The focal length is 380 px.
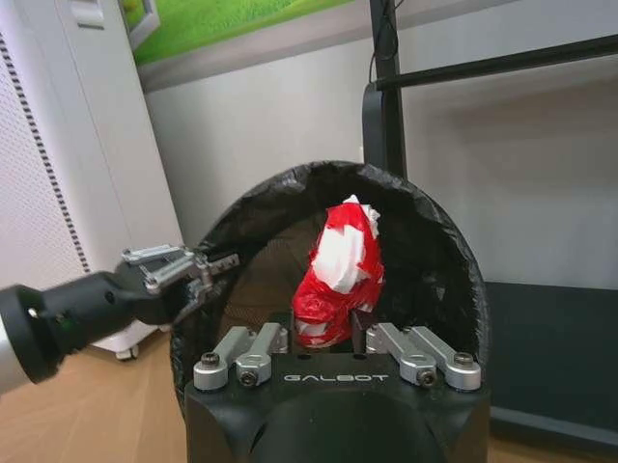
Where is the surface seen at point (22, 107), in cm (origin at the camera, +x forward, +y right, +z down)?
(76.3, -56.7, -25.7)

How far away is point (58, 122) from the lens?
2.598 feet

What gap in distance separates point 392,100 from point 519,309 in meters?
0.517

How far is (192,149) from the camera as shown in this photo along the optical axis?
128.9 cm

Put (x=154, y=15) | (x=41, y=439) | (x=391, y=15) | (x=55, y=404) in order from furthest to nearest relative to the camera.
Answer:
(x=154, y=15) > (x=55, y=404) > (x=41, y=439) > (x=391, y=15)

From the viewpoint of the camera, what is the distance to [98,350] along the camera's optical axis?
106.5cm

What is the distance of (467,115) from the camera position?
84.9 cm

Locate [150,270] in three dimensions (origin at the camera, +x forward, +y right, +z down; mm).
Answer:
(304, -122, 29)

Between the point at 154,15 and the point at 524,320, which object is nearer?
the point at 524,320

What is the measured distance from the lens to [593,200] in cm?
79.1

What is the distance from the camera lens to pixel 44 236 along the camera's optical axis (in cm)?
90.7

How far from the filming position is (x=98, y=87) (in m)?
0.866

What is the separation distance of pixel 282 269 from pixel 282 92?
0.828 meters

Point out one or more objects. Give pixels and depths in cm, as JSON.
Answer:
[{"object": "trash bin", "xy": [259, 280], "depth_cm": 34.6}]

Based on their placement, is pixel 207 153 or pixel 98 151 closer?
pixel 98 151

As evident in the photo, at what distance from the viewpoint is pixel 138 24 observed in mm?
1204

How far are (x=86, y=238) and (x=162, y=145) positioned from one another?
58.7 cm

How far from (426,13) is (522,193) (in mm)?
453
